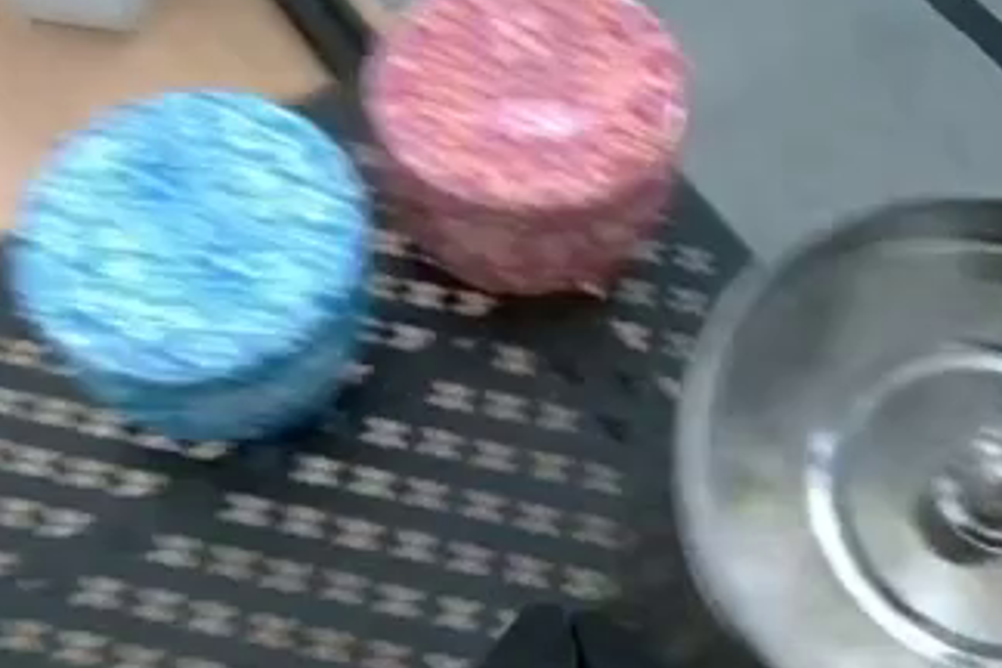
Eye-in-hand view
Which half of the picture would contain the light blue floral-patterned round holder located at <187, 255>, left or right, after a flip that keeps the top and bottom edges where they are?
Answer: right
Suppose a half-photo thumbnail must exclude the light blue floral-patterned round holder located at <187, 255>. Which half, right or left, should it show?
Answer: right
